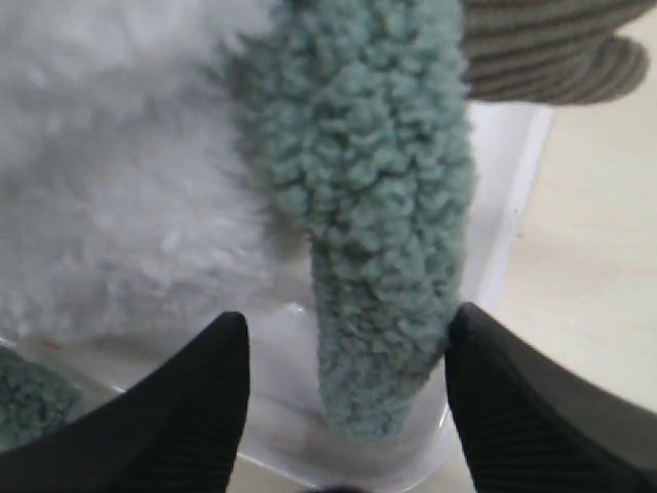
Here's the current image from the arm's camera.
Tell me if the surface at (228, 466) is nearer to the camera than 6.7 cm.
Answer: No.
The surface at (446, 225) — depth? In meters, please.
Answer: Close to 0.090 m.
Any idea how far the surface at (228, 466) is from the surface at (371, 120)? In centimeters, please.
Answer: It comes to 7.3 cm.
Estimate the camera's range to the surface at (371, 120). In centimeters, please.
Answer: Estimated at 7.8 cm.
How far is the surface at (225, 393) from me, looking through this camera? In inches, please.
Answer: About 3.8 in.
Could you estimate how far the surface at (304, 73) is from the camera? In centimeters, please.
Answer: 7.8 cm from the camera.
